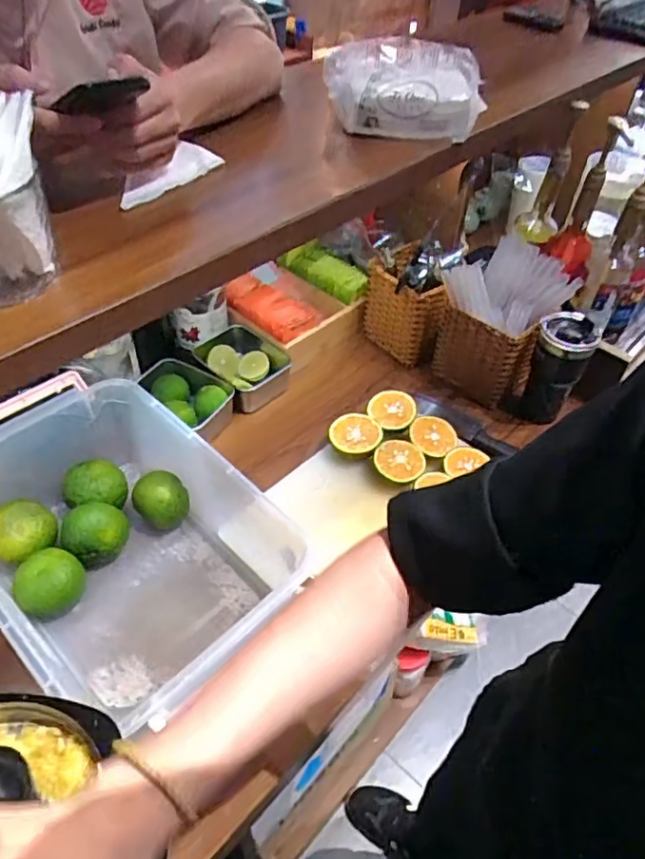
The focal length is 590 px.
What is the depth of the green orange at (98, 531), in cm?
68.4
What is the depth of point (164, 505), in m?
0.701
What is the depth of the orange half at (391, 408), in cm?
85.0
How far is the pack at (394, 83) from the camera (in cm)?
75.2
